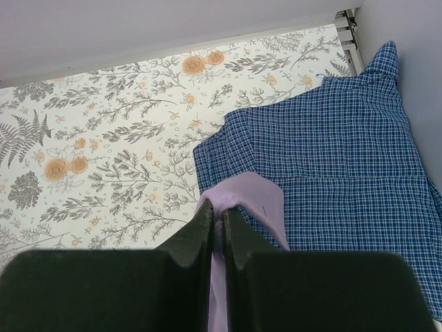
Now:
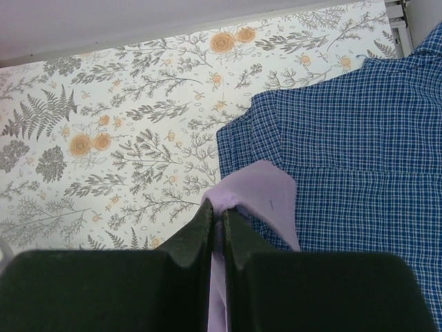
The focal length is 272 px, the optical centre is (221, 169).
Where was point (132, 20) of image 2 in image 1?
[104, 46]
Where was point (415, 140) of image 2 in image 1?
[372, 148]
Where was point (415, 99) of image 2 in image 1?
[368, 111]
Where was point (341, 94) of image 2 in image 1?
[305, 109]
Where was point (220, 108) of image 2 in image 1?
[195, 126]
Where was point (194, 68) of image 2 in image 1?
[168, 89]
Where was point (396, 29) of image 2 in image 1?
[348, 51]
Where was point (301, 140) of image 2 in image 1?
[273, 152]
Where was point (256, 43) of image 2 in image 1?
[225, 65]
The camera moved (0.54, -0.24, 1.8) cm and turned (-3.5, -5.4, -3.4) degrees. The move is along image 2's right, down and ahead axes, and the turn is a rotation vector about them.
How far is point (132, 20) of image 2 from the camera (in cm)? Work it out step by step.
Match in image 1: (104, 46)
Lens distortion: small
With the camera's turn undone = (104, 46) rotated by (3.5, 5.4, 3.4) degrees = (138, 24)
Disparity in x = 138 - 132 = 6 px, too small to triangulate
Depth ≈ 46.4 cm
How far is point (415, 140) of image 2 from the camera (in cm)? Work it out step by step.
Match in image 1: (372, 148)
Lens distortion: small
With the camera's turn undone = (372, 148) rotated by (3.5, 5.4, 3.4) degrees = (410, 140)
Disparity in x = 410 - 415 = -5 px, too small to triangulate
Depth ≈ 31.8 cm
